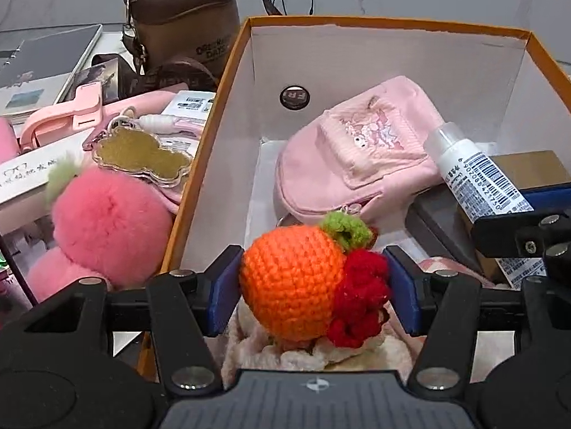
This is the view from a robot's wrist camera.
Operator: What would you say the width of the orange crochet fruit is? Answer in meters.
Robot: 0.031 m.
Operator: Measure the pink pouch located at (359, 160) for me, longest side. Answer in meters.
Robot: 0.121 m.
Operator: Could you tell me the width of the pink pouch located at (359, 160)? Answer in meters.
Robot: 0.080 m.
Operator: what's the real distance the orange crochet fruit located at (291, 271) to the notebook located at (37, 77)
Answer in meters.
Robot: 0.484 m.
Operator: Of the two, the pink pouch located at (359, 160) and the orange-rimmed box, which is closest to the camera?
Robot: The pink pouch.
